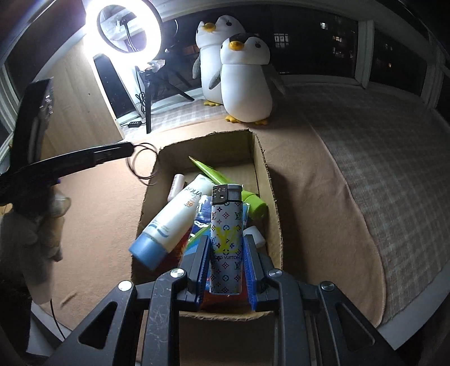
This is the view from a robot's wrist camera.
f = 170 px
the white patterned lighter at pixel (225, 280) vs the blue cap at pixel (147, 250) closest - The white patterned lighter
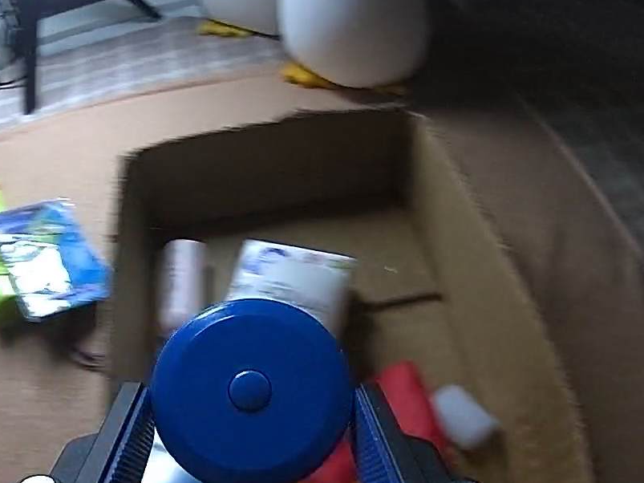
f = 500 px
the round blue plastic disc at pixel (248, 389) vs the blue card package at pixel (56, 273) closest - The round blue plastic disc
